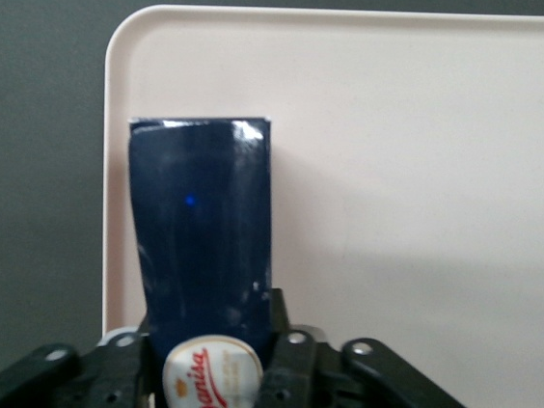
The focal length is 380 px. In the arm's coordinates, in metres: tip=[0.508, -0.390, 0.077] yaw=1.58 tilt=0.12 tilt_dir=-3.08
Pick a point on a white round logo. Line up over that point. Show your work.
White round logo: pixel (207, 377)
Where the gripper would land: (216, 301)
Gap right in the image ≈ 0.001 m
Gap up in the image ≈ -0.006 m
Image right, in the arm's axes = (cos(yaw), sin(yaw)) = (cos(1.58), sin(1.58)) = (-0.009, 1.000)
Image up, in the arm's axes = (-sin(yaw), cos(yaw)) = (-1.000, -0.009)
Move = gap right × image right + gap up × image up = 0.001 × (-0.009, 1.000) + (-0.006) × (-1.000, -0.009) = (0.006, 0.001) m
Goal = tip + move = (0.508, -0.390) + (0.006, 0.001) = (0.514, -0.389) m
Distance to move = √(0.006² + 0.001²) = 0.006 m
Lined up before the move (within 0.02 m)? 0.006 < 0.02, so yes
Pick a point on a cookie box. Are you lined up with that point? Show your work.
Cookie box: pixel (201, 225)
Where the gripper would land: (216, 301)
Gap right in the image ≈ 0.000 m
Gap up in the image ≈ 0.041 m
Image right, in the arm's axes = (cos(yaw), sin(yaw)) = (cos(1.58), sin(1.58)) = (-0.009, 1.000)
Image up, in the arm's axes = (-sin(yaw), cos(yaw)) = (-1.000, -0.009)
Move = gap right × image right + gap up × image up = 0.000 × (-0.009, 1.000) + 0.041 × (-1.000, -0.009) = (-0.041, 0.000) m
Goal = tip + move = (0.508, -0.390) + (-0.041, 0.000) = (0.467, -0.390) m
Distance to move = √((-0.041)² + 0.000²) = 0.041 m
Lined up (within 0.02 m)? 0.041 ≥ 0.02, so no
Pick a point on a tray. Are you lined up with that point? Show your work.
Tray: pixel (395, 138)
Where the gripper would land: (216, 301)
Gap right in the image ≈ 0.103 m
Gap up in the image ≈ 0.074 m
Image right, in the arm's axes = (cos(yaw), sin(yaw)) = (cos(1.58), sin(1.58)) = (-0.009, 1.000)
Image up, in the arm's axes = (-sin(yaw), cos(yaw)) = (-1.000, -0.009)
Move = gap right × image right + gap up × image up = 0.103 × (-0.009, 1.000) + 0.074 × (-1.000, -0.009) = (-0.075, 0.102) m
Goal = tip + move = (0.508, -0.390) + (-0.075, 0.102) = (0.433, -0.288) m
Distance to move = √((-0.075)² + 0.102²) = 0.127 m
Lined up (within 0.02 m)? 0.127 ≥ 0.02, so no
